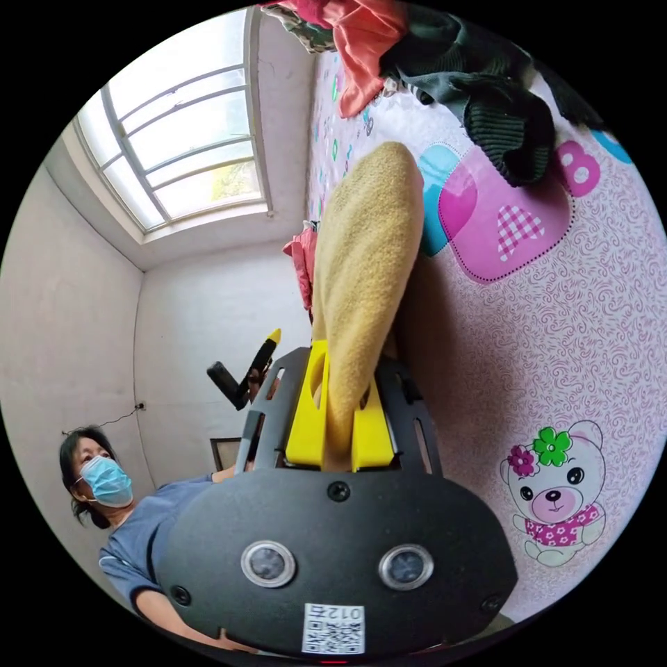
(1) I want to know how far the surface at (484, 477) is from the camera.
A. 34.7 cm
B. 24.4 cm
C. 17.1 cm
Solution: C
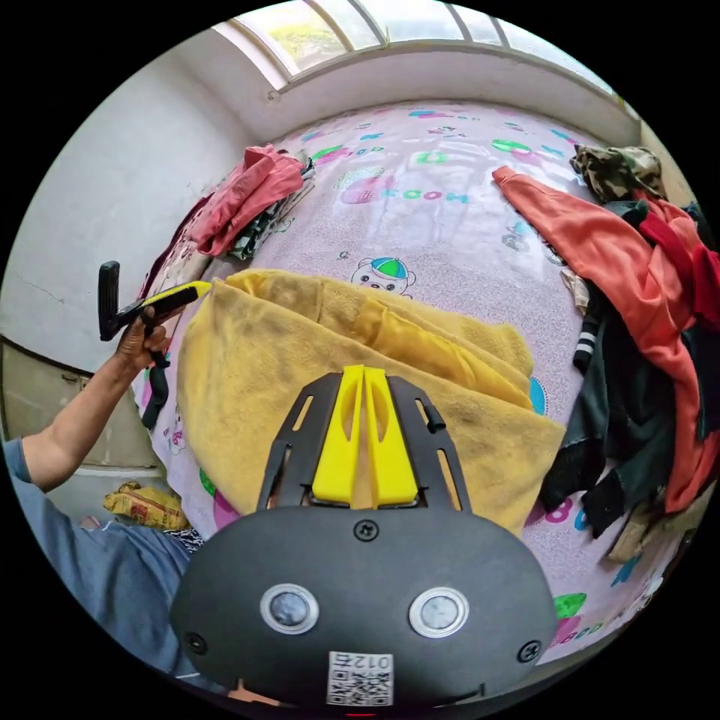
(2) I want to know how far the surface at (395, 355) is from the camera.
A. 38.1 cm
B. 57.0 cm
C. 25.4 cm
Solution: C
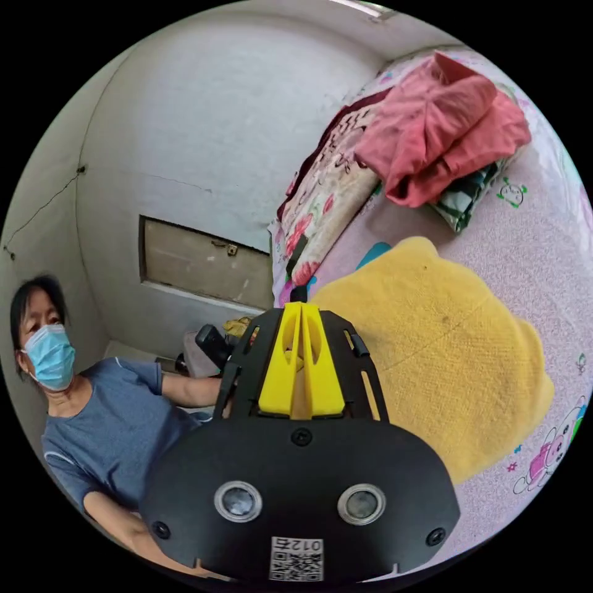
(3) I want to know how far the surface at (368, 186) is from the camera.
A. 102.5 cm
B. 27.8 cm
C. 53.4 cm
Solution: C
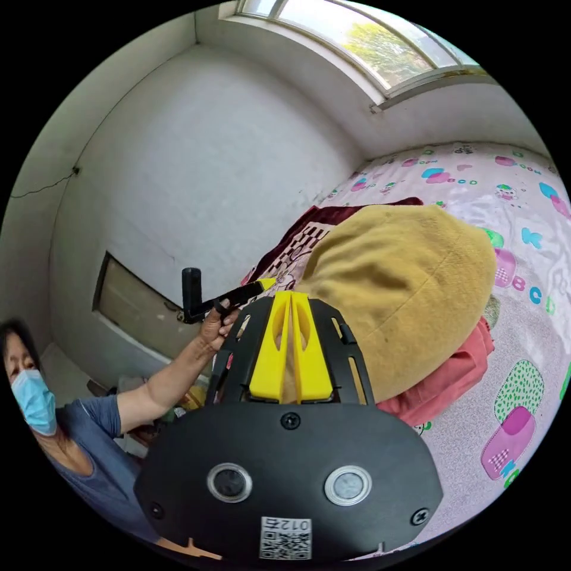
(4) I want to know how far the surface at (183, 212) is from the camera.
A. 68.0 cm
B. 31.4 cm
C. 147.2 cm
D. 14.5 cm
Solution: C
